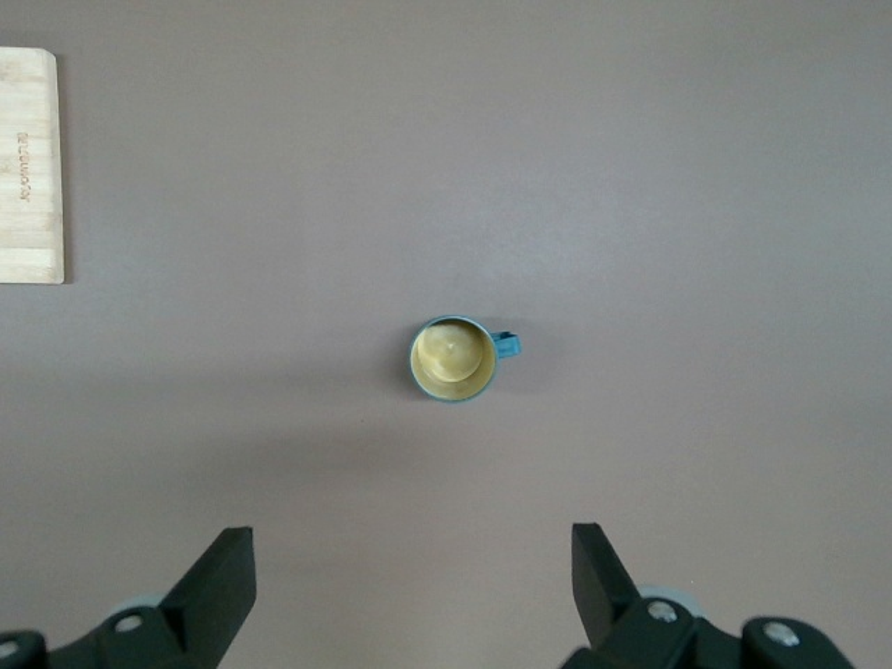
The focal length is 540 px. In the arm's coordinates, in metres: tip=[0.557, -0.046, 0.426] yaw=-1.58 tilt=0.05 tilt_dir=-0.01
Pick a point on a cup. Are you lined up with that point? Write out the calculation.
Cup: pixel (453, 354)
Spot straight below the gripper: (436, 367)
Offset right in the image: about 0.019 m
Offset up in the image: about 0.013 m
Image right, in the arm's axes = (cos(yaw), sin(yaw)) = (cos(-1.58), sin(-1.58)) = (-0.009, -1.000)
Image up, in the arm's axes = (-sin(yaw), cos(yaw)) = (1.000, -0.009)
Move = offset right * image right + offset up * image up = 0.019 * (-0.009, -1.000) + 0.013 * (1.000, -0.009) = (0.013, -0.019) m
Goal = tip + move = (0.557, -0.046) + (0.013, -0.019) = (0.570, -0.065) m
Length of the move = sqrt(0.013^2 + (-0.019)^2) = 0.023 m
Lined up (within 0.02 m)? 0.023 >= 0.02, so no
